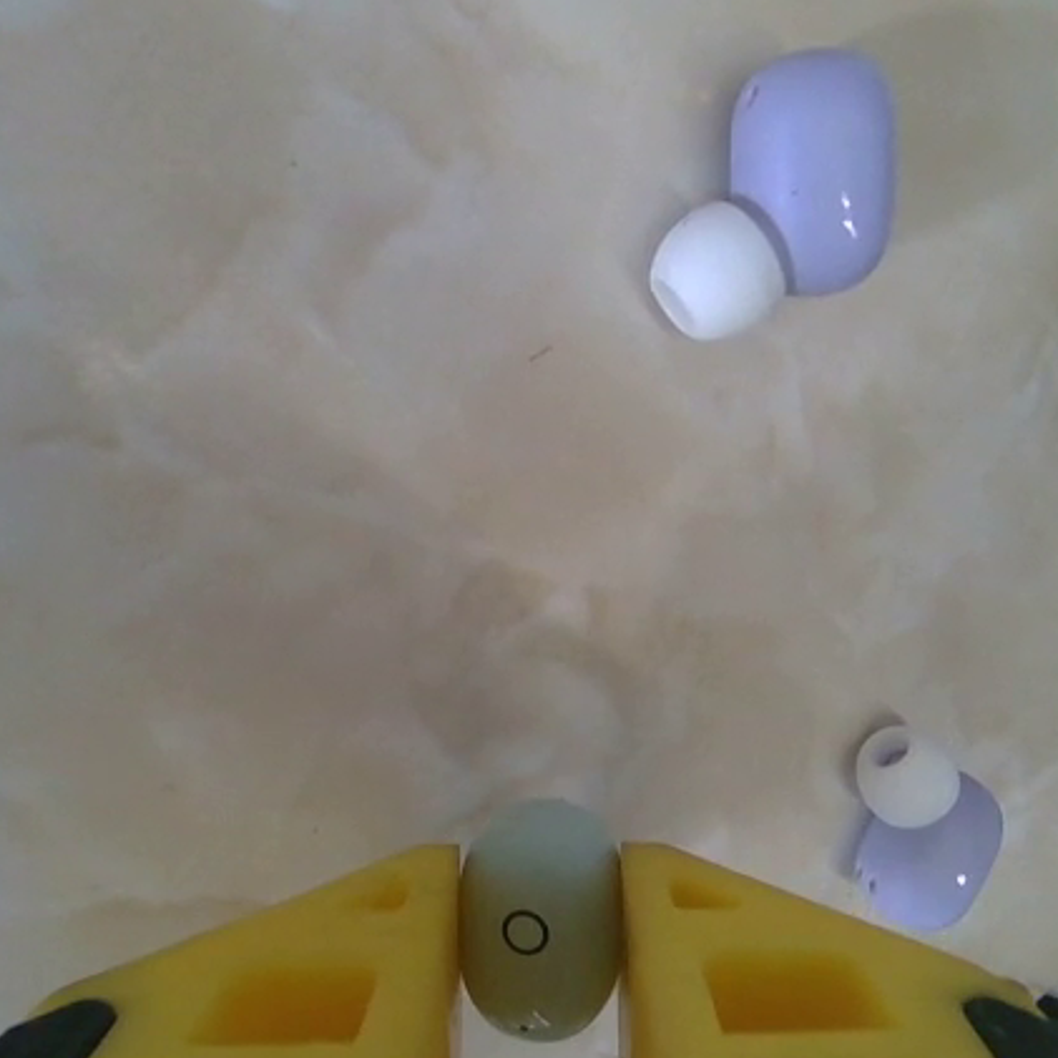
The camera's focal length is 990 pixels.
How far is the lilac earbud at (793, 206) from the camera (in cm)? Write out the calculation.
Physical size ≈ 2.6 cm
Opposite edges: (726, 335), (870, 61)
Size in the image = √((870 - 726)² + (335 - 61)²) = 310 px
Distance = focal length × physical size / size in the image = 990 × 2.6 / 310 = 8.3 cm
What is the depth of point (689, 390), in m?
0.100
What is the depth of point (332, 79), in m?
0.076
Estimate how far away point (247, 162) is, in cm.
7.4
